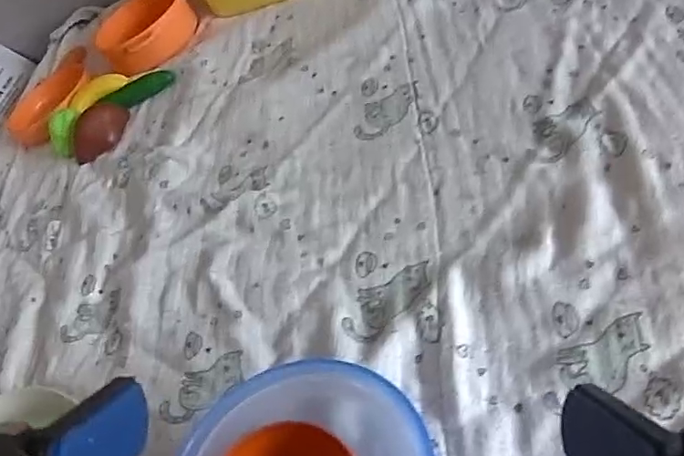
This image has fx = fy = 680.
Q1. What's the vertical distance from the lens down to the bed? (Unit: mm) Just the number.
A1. 246

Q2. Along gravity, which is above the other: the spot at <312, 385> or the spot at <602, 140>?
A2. spot at <312, 385>

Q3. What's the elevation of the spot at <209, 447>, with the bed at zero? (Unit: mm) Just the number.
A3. 40

